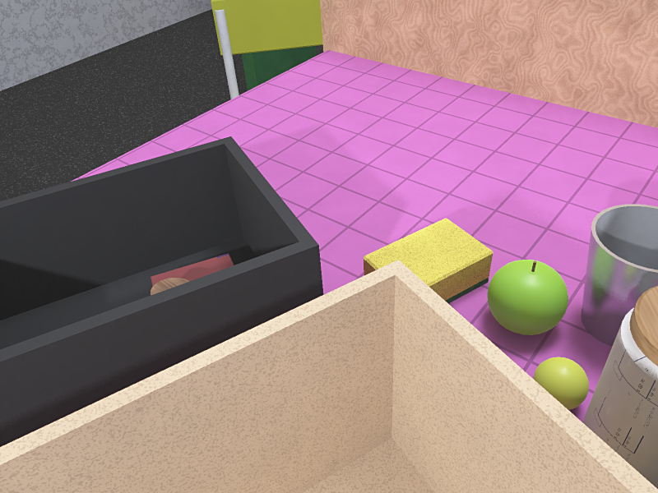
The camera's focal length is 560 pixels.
How far from the camera would you say the cup seen at (614, 274) is? -> 16.9 inches
How far from the camera would you say pixel (382, 419) is? -> 15.7 inches
How far from the camera would you say the ball seen at (563, 380) is? -> 16.2 inches
How far from the camera would you say the sponge seen at (438, 259) is? -> 20.4 inches
